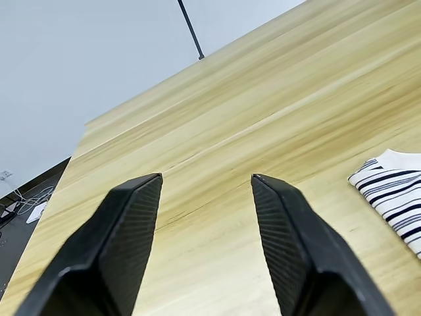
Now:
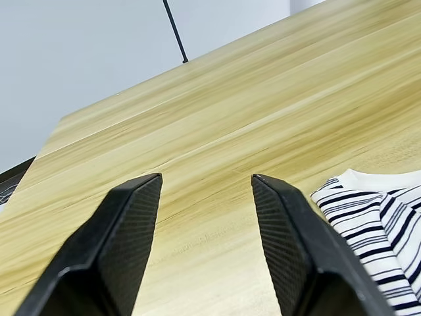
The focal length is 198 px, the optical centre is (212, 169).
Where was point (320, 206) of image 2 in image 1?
[360, 188]
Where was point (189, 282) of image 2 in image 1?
[229, 265]
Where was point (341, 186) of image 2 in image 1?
[381, 167]
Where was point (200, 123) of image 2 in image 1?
[224, 116]
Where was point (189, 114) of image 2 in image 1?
[211, 109]
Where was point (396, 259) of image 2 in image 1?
out of view
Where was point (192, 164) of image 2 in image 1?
[220, 156]
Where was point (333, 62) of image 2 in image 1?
[359, 44]
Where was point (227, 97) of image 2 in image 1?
[249, 89]
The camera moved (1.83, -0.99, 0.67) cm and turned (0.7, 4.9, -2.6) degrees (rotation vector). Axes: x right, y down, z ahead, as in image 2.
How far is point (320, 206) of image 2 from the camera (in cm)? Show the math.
Same point in image 1: (360, 188)
Lens distortion: small
With the camera's turn undone = (360, 188) rotated by (-0.7, -4.9, 2.6) degrees = (334, 195)
Disparity in x = 334 − 320 = 14 px
Pixels from centre = 334 − 212 = 122 px
Depth = (focal length × move right − pixels from centre × move ahead) / disparity = (198 × 1.83 − 122 × 0.67) / 14 = (362.34 − 81.74) / 14 = 280.6 / 14 = 20.0 cm
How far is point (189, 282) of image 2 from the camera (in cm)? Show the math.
Same point in image 1: (229, 265)
Lens distortion: small
With the camera's turn undone = (229, 265) rotated by (-0.7, -4.9, 2.6) degrees = (208, 268)
Disparity in x = 208 − 189 = 19 px
Pixels from centre = 208 − 212 = -4 px
Depth = (focal length × move right − pixels from centre × move ahead) / disparity = (198 × 1.83 − (-4) × 0.67) / 19 = (362.34 − (-2.68)) / 19 = 365.02 / 19 = 19.2 cm
